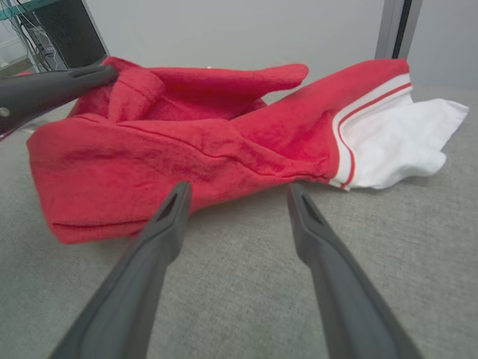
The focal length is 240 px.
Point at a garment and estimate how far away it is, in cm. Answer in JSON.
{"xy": [183, 145], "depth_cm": 14.1}
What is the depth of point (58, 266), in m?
0.166
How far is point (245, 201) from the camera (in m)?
0.174
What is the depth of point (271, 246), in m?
0.146
